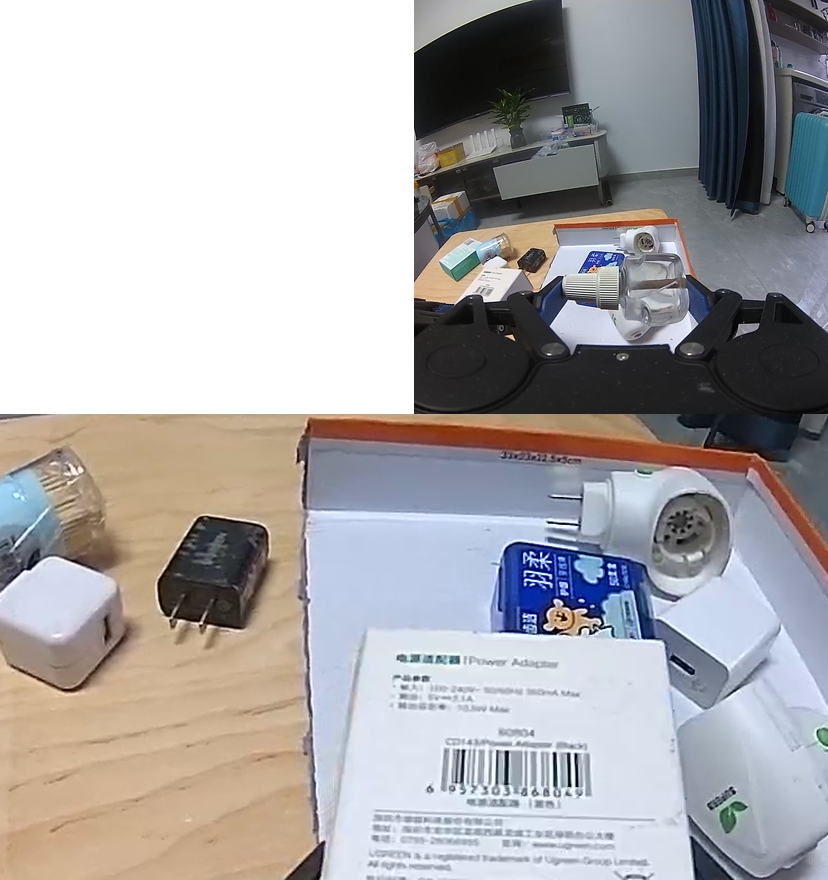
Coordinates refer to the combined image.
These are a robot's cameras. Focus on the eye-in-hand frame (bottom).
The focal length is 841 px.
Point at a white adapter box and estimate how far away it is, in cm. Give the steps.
Pixel: (513, 800)
Edges: (325, 842), (690, 850)
Apparent size = √((690 - 325)² + (850 - 842)²) = 365 px
Physical size ≈ 5.7 cm
Depth = focal length × physical size / apparent size = 841 × 5.7 / 365 = 13.1 cm
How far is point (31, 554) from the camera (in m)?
0.299
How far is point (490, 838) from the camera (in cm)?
12.9
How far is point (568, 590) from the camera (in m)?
0.326
